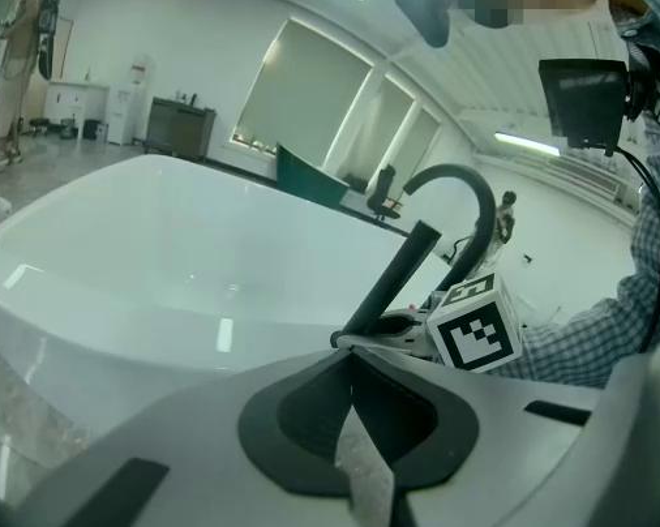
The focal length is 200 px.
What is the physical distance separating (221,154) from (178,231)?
2.83 meters

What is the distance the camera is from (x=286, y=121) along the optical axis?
2.75m

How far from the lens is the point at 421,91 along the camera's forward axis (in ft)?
9.01

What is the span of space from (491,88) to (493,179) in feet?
7.64

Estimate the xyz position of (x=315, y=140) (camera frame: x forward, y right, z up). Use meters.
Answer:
(3.037, -0.286, 2.120)

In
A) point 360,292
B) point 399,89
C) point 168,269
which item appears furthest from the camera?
point 399,89

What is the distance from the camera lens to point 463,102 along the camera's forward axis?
2.53m

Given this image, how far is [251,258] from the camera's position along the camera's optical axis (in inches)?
31.40

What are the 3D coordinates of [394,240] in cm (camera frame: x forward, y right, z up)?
(107.3, 36.5, 12.7)

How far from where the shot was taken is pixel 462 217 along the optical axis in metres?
4.17

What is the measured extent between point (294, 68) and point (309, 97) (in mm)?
536

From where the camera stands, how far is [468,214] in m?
4.01

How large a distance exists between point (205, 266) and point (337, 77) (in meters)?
3.58

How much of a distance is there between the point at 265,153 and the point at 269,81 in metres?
1.16

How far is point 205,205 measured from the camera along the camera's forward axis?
0.67 meters

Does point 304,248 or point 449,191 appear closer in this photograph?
point 304,248

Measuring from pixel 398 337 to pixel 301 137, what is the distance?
3567 millimetres

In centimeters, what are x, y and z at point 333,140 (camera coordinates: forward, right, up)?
(310.5, 3.2, 217.4)

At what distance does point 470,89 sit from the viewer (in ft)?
6.79

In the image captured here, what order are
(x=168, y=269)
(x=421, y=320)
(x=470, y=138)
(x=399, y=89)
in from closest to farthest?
(x=421, y=320) → (x=168, y=269) → (x=399, y=89) → (x=470, y=138)

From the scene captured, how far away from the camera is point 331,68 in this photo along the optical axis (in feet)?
7.75

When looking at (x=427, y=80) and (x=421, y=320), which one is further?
(x=427, y=80)

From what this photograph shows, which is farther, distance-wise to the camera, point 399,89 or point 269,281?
point 399,89
